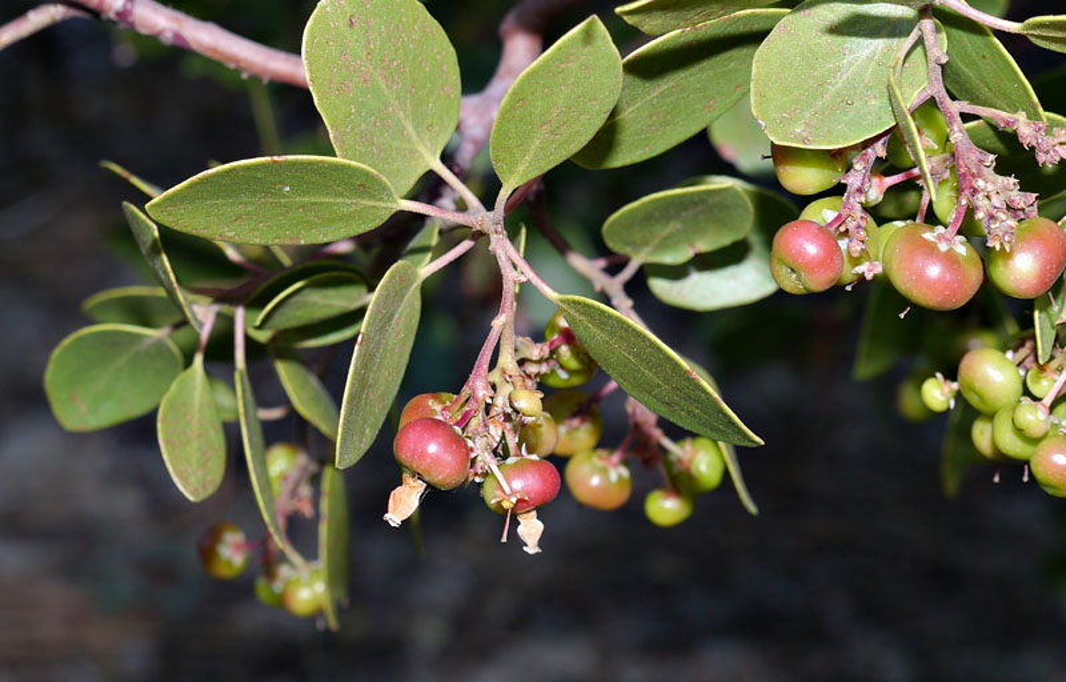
Prompt: How long would a straight line from the small round fruit @ [932, 268] to the green leaf @ [277, 201] be?
A: 0.07 m
B: 0.04 m
Response: A

Prompt: How wide is the small round fruit @ [932, 268] from the gripper's point of view? No need to be exact.
Response: 0.01 m

